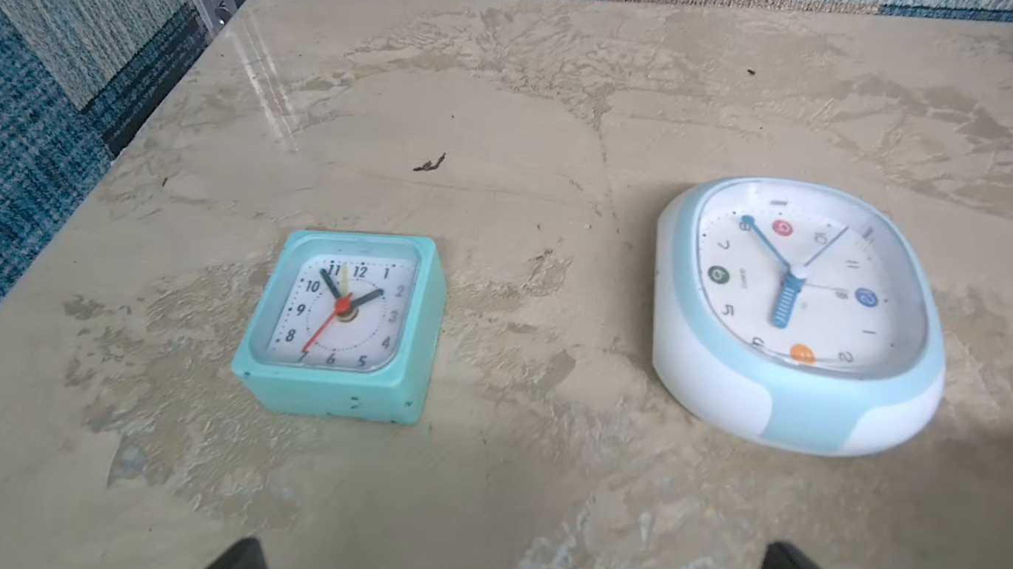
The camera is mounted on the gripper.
grip width for the white-blue clock at pixel (x=798, y=337): 9.3 cm.
the small teal square clock at pixel (x=344, y=328) distance to camera: 16.8 cm.
the white-blue clock at pixel (x=798, y=337) range from camera: 16.3 cm.
